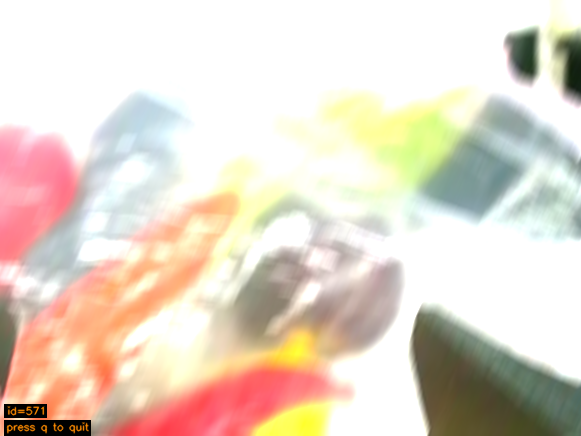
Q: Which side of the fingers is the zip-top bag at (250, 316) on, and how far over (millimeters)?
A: 12 to the right
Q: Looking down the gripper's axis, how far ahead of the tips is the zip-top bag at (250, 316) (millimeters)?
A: 53
